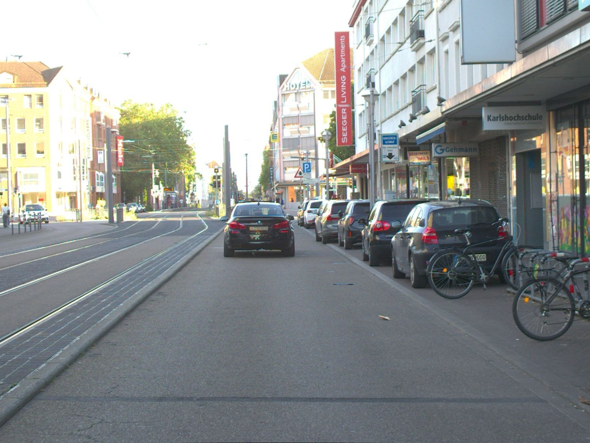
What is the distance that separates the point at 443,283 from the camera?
18.6 m

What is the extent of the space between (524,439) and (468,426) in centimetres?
55

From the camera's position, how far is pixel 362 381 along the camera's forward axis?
10891mm

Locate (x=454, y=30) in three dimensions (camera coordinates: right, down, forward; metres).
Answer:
(5.52, -6.54, 43.77)

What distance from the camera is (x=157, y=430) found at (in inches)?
335

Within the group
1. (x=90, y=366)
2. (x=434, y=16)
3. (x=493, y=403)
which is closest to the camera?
(x=493, y=403)

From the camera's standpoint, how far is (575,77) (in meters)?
21.9

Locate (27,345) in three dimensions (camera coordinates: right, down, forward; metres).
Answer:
(-2.76, 1.27, 13.02)

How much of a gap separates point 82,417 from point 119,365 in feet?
9.08

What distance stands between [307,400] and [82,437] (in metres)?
2.15

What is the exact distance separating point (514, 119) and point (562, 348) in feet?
50.1

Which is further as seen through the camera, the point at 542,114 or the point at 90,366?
the point at 542,114

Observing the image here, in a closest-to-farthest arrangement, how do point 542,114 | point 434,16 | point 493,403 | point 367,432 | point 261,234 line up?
point 367,432 → point 493,403 → point 542,114 → point 261,234 → point 434,16

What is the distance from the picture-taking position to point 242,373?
37.3 feet

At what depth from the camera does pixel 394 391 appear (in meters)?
10.3

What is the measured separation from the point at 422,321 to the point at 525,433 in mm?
7603

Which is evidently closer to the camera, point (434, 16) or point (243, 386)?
point (243, 386)

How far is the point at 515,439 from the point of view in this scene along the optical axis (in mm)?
8232

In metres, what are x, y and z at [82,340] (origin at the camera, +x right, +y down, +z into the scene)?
(-2.24, 1.24, 13.29)

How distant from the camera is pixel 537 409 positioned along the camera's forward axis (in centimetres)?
942

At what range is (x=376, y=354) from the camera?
1259 centimetres

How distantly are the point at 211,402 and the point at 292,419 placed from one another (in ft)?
3.15
